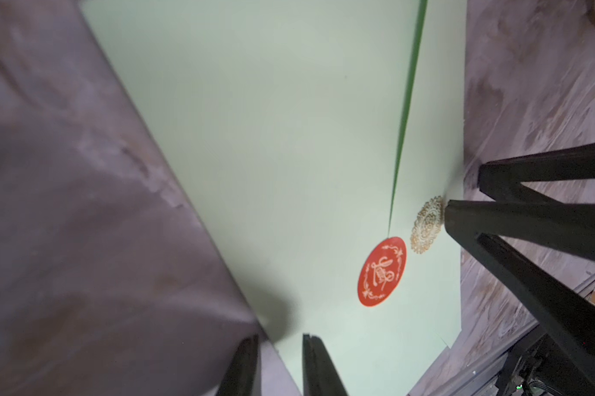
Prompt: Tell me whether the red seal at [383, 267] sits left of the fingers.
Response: No

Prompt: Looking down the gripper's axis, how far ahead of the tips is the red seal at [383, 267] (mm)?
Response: 33 mm

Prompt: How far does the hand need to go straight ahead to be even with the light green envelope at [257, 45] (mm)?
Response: 11 mm

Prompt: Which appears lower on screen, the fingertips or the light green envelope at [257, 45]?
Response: The fingertips

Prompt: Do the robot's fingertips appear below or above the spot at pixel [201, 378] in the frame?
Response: Above

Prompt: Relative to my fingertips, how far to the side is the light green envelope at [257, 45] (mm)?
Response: 6 mm left

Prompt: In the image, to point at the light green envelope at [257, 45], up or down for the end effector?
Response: Up

